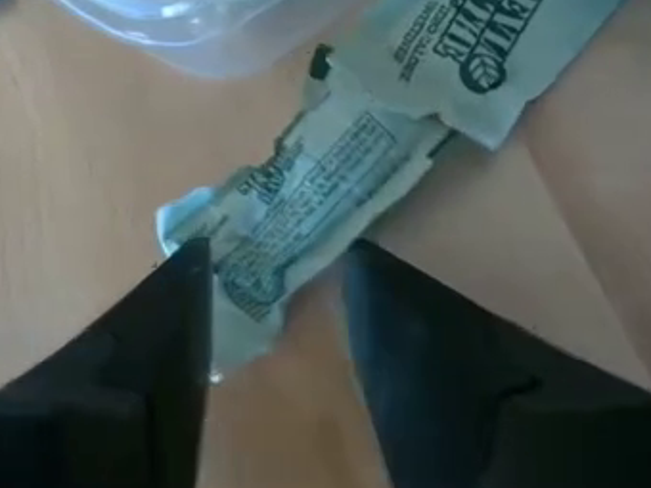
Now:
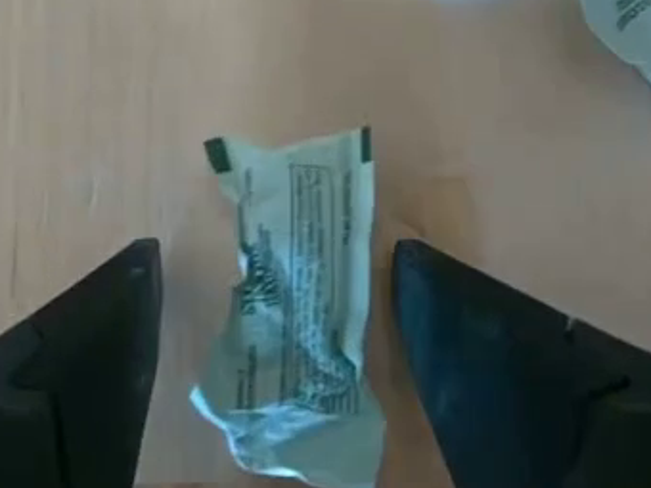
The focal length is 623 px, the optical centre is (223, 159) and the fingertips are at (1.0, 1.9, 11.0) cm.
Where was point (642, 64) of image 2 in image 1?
[437, 110]
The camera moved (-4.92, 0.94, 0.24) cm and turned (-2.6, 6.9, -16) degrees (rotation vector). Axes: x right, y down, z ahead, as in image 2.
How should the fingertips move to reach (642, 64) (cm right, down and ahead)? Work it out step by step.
Same point in image 1: (437, 110)
Lens distortion: small
Corrected for the turn = (437, 110) rotated by (2.6, -6.9, 16) degrees = (366, 133)
Disparity in x = 366 - 642 = -276 px
Pixels from centre = 366 - 223 = 143 px
Depth = (focal length * move right - pixels from centre * move ahead) / disparity = (623 * (-4.92) - 143 * 0.24) / (-276) = (-3065.16 - 34.32) / (-276) = -3099.48 / (-276) = 11.2 cm
Right of the camera = (x - centre x) * depth / focal length = (642 - 223) * 11.2 / 623 = 7.5 cm
Down from the camera = (y - centre y) * depth / focal length = (64 - 159) * 11.2 / 623 = -1.7 cm
From the fingertips = (right, down, depth) - fingertips = (7.5, -1.7, 11.2) - (1.0, 1.9, 11.0) = (6.5, -3.6, 0.2) cm
Is that point where the fingertips would close? no
